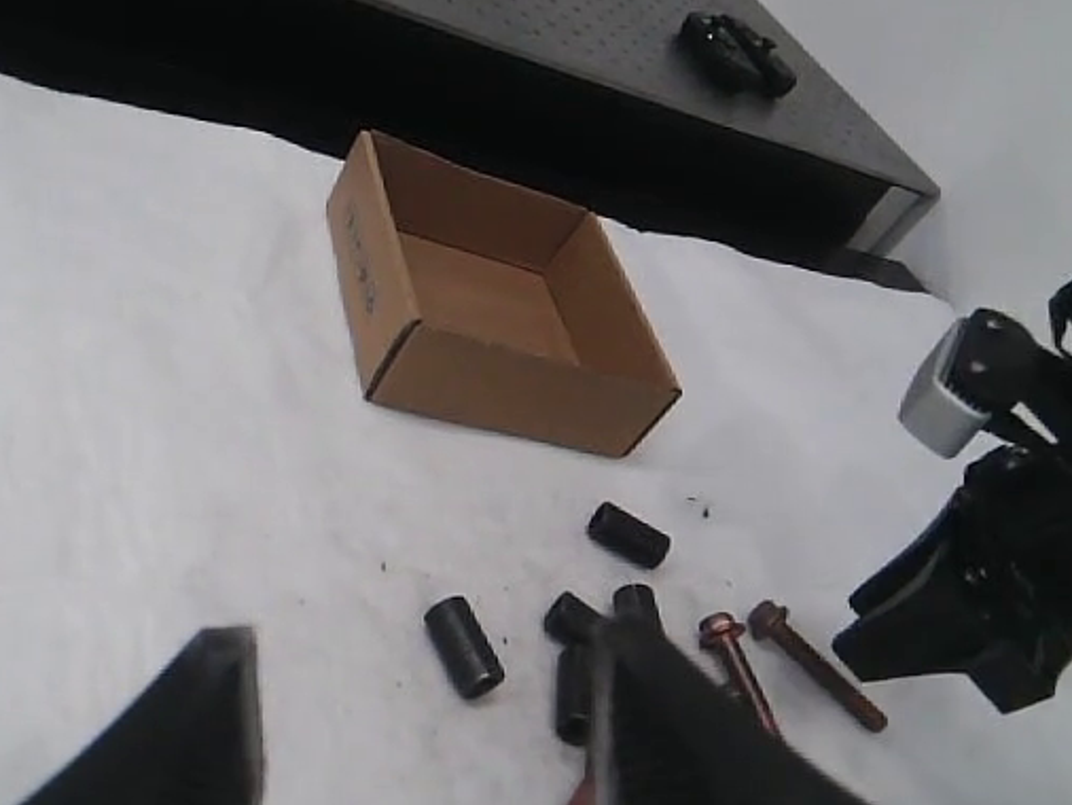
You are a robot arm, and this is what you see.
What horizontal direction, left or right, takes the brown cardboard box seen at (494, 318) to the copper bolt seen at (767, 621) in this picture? right
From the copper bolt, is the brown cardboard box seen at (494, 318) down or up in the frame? up
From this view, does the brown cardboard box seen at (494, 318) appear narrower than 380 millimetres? yes
